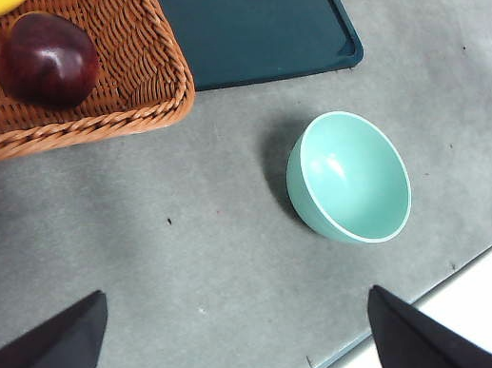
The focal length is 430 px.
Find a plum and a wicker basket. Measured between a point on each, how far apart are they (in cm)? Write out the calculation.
Plum: pixel (48, 60), depth ≈ 26.2 cm
Wicker basket: pixel (142, 91), depth ≈ 32.8 cm
Difference in the image plane ≈ 4.2 cm
Depth difference = 32.8 − 26.2 = 6.6 cm
Straight-line distance = √(difference in the image plane² + depth difference²) = √(4.2² + 6.6²) = 7.8 cm
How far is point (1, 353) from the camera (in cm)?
8.7
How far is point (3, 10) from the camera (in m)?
0.29
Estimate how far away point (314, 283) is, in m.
0.38
